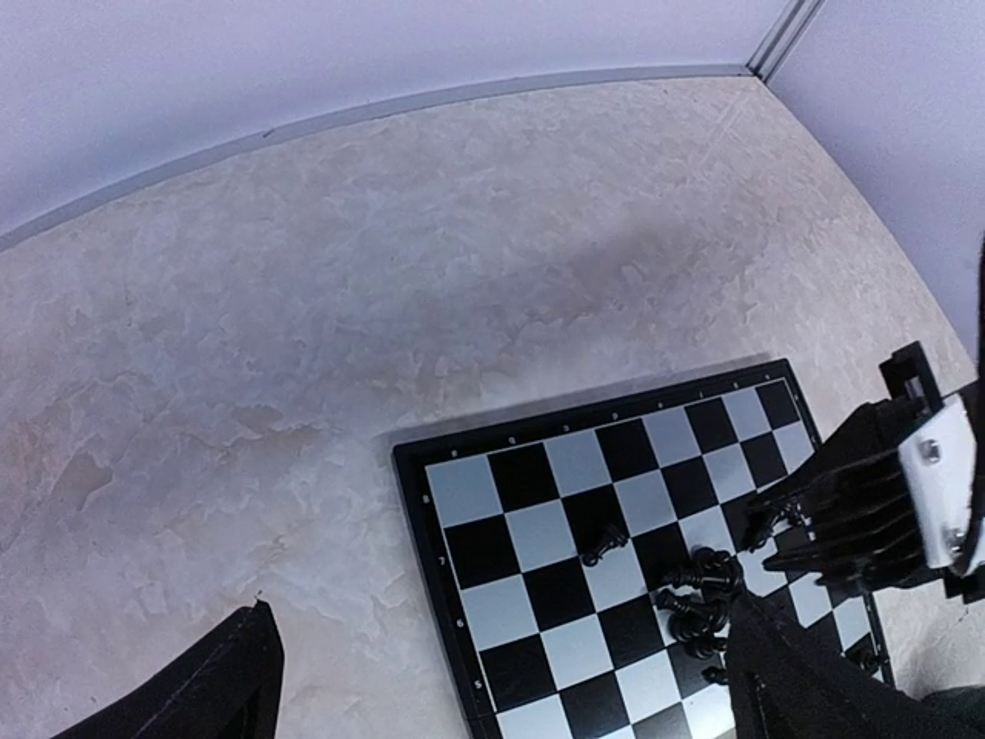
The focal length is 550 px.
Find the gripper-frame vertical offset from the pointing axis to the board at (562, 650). The gripper should go 5.7 inches down.
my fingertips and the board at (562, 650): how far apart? The board is 6.9 inches away.
